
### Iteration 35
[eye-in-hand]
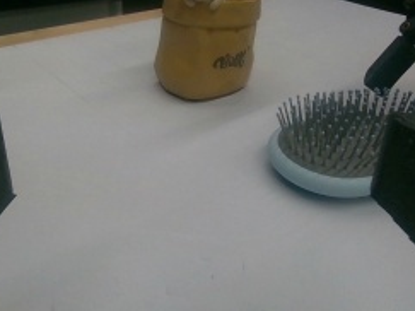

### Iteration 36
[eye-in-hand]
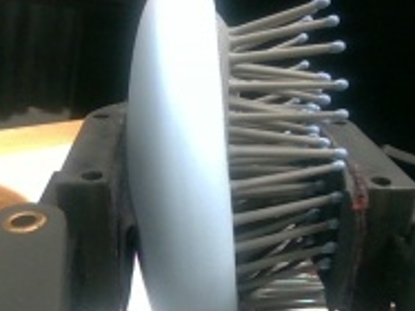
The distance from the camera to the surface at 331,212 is 10 centimetres.
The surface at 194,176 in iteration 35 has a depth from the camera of 30 centimetres.
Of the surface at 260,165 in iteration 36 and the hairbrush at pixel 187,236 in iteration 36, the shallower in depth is the hairbrush at pixel 187,236 in iteration 36.
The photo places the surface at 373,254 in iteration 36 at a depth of 9 centimetres.
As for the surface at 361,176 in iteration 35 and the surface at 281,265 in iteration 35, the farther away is the surface at 361,176 in iteration 35.
